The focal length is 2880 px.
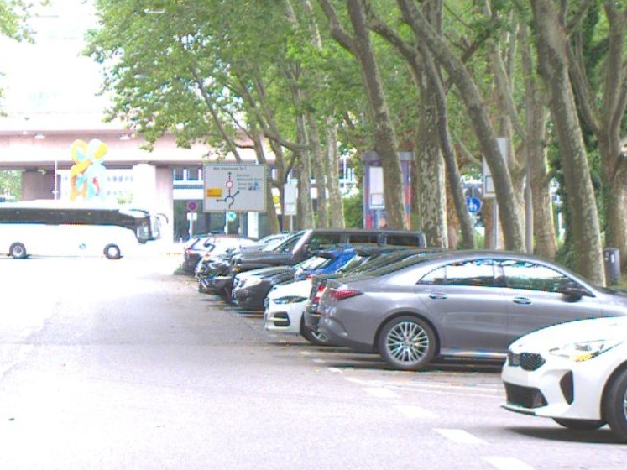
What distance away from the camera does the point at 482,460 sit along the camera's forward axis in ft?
66.1

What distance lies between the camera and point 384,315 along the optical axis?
3353 centimetres

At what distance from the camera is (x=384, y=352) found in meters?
33.7

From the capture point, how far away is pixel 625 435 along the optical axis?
23.6 meters

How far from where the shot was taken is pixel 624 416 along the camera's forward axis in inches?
867

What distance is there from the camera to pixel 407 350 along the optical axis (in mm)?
33446

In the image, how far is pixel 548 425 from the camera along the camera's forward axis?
24.4 m

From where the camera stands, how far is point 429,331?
110ft
